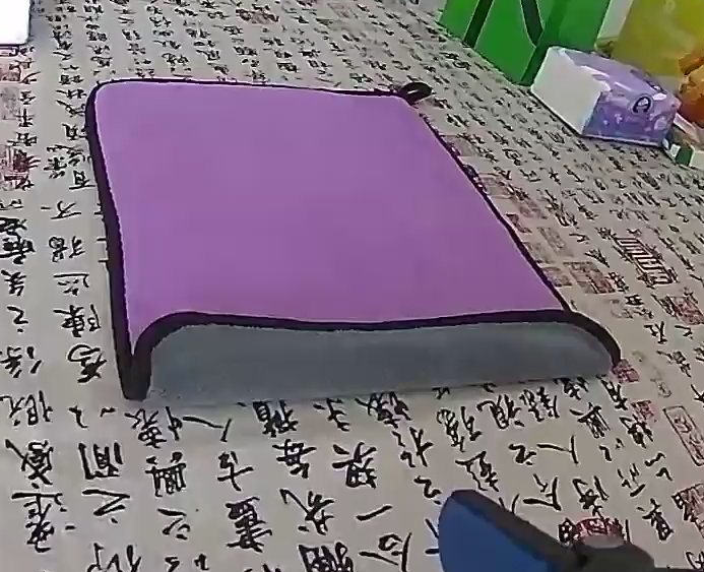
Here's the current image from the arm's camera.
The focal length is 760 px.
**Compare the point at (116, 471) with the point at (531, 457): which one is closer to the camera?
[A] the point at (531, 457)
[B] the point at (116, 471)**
B

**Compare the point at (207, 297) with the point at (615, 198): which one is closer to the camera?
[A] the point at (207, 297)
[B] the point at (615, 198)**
A

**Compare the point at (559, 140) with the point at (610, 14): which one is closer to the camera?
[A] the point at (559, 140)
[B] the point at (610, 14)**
A

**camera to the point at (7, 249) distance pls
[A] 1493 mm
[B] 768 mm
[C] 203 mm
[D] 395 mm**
D

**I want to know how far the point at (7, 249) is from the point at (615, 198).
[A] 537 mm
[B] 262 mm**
A

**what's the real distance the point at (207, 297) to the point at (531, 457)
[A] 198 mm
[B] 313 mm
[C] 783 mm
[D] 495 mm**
A

